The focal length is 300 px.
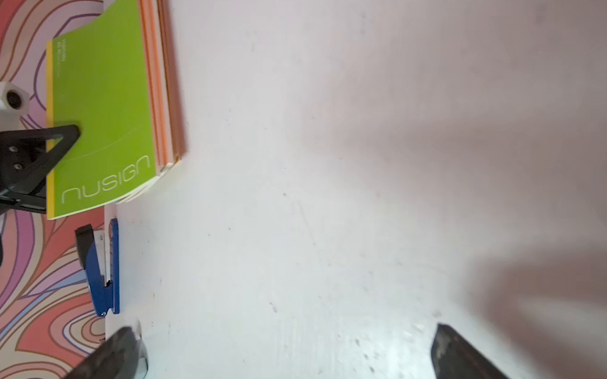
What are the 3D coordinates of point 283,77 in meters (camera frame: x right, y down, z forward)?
(-0.012, -0.062, 0.176)

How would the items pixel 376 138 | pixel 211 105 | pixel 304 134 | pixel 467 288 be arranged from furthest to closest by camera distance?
pixel 211 105 → pixel 304 134 → pixel 376 138 → pixel 467 288

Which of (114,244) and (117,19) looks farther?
(114,244)

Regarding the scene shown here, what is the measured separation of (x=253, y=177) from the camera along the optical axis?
0.661 feet

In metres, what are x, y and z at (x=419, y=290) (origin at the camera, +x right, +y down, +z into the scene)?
(0.044, 0.036, 0.122)

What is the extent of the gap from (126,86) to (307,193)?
0.859 ft

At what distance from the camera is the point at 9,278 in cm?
56.3

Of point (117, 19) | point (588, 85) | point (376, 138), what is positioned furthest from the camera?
point (117, 19)

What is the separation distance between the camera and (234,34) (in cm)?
21.5

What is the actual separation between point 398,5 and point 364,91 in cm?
3.4

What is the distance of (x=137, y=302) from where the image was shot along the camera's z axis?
1.425ft

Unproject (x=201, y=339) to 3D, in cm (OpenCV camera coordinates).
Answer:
(-9.2, 12.5, 27.5)

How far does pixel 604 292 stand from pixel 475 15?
0.275ft

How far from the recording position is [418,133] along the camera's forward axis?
118 millimetres

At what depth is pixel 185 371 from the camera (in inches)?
11.98

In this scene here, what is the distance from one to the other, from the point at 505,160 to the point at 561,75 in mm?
26

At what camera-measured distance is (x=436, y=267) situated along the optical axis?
0.117 meters

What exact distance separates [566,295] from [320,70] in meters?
0.124

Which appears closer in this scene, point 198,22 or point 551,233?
point 551,233

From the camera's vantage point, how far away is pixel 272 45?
0.597 ft

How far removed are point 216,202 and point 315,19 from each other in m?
0.149

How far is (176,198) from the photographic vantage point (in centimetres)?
31.0

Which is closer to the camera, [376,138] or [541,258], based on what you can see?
[541,258]
